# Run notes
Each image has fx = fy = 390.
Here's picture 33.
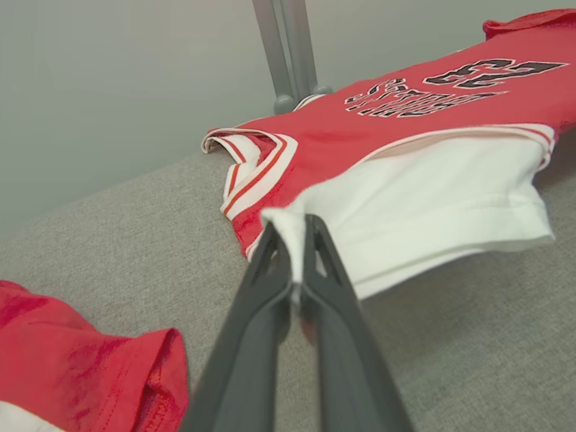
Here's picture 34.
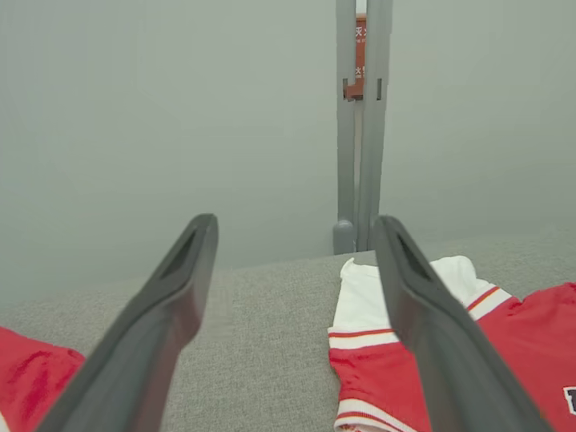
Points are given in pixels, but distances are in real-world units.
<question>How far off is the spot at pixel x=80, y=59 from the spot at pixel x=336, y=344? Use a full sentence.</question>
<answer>The spot at pixel x=336, y=344 and the spot at pixel x=80, y=59 sit about 21.3 inches from each other.</answer>
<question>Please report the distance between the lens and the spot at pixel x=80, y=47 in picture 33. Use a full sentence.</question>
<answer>The picture puts the spot at pixel x=80, y=47 in picture 33 at a depth of 20.9 inches.</answer>
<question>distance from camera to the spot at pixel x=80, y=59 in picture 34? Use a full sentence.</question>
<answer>The distance between the lens and the spot at pixel x=80, y=59 in picture 34 is 22.1 inches.</answer>
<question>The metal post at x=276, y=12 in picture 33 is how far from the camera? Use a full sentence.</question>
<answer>The camera is separated from the metal post at x=276, y=12 in picture 33 by 24.0 inches.</answer>
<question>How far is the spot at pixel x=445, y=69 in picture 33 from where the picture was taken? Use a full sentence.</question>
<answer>The spot at pixel x=445, y=69 in picture 33 appears at a camera distance of 14.5 inches.</answer>
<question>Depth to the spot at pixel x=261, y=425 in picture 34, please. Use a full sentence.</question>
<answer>The camera sees the spot at pixel x=261, y=425 in picture 34 at a depth of 10.0 inches.</answer>
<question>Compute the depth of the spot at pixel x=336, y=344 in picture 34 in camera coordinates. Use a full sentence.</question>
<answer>The range from the camera to the spot at pixel x=336, y=344 in picture 34 is 11.7 inches.</answer>
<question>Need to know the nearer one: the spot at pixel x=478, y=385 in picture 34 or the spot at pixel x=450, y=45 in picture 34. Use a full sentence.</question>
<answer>Of the spot at pixel x=478, y=385 in picture 34 and the spot at pixel x=450, y=45 in picture 34, the lower depth value goes to the spot at pixel x=478, y=385 in picture 34.</answer>
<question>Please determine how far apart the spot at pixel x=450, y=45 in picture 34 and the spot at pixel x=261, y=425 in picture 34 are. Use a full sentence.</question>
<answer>The vector from the spot at pixel x=450, y=45 in picture 34 to the spot at pixel x=261, y=425 in picture 34 has a length of 24.5 inches.</answer>
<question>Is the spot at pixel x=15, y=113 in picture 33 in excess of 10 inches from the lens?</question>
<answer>Yes.</answer>
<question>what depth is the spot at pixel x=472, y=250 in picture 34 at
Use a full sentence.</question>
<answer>In camera coordinates, the spot at pixel x=472, y=250 in picture 34 has a depth of 17.1 inches.</answer>
